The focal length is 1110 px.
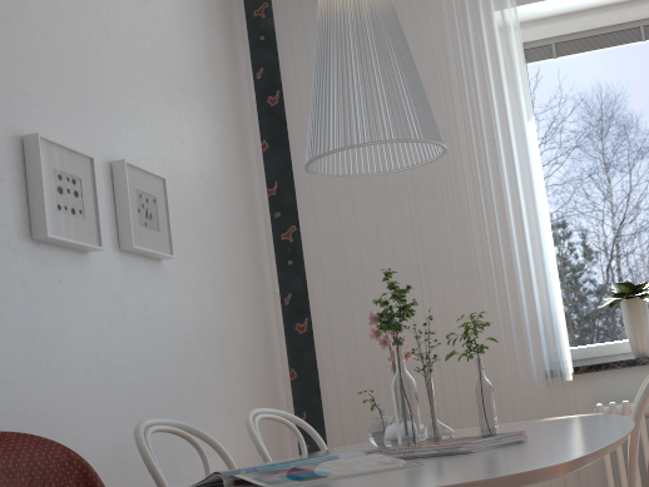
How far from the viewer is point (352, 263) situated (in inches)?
182

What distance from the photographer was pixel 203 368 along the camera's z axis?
385 cm

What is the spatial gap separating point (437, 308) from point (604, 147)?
1.03 meters

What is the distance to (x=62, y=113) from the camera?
3148 millimetres

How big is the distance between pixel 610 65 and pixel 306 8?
1326mm

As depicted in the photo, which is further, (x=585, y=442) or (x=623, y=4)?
(x=623, y=4)

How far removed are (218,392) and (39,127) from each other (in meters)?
1.32

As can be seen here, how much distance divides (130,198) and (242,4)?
6.02 feet

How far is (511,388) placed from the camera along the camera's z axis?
437 cm

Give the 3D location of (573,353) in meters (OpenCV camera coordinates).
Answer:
(1.05, 0.46, 4.62)

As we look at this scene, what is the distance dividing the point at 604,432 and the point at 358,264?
261cm

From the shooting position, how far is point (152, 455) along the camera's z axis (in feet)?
8.34

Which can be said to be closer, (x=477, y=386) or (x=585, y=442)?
(x=585, y=442)

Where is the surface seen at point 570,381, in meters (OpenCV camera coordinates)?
(0.97, 0.54, 4.31)

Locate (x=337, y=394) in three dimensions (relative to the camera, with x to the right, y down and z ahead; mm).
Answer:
(55, 625, 4559)

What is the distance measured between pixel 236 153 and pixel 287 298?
0.66 meters

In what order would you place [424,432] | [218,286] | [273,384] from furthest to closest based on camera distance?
1. [273,384]
2. [218,286]
3. [424,432]

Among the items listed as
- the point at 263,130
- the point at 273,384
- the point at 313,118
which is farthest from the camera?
the point at 263,130

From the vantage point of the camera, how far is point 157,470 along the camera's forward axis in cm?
246

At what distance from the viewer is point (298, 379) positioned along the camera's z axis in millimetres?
4713

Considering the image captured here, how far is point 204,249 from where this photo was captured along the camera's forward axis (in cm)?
405

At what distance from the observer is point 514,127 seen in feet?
14.7
